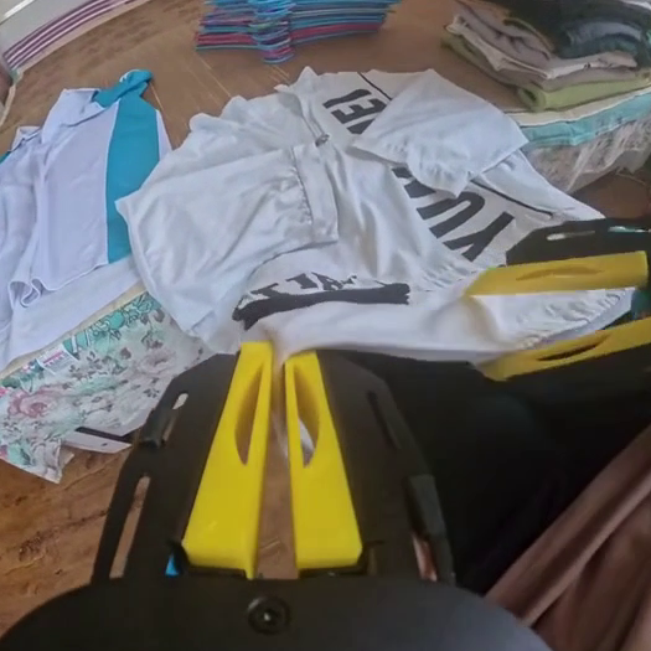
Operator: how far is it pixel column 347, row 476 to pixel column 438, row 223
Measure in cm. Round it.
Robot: 36 cm or so.
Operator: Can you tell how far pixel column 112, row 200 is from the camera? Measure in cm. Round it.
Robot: Pixel column 112, row 200 sits about 45 cm away.
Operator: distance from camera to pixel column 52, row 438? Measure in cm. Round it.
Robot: Roughly 51 cm.
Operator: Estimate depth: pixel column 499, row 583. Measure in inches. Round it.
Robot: It's about 6 in away.
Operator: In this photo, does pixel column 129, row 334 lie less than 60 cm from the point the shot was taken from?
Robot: Yes.
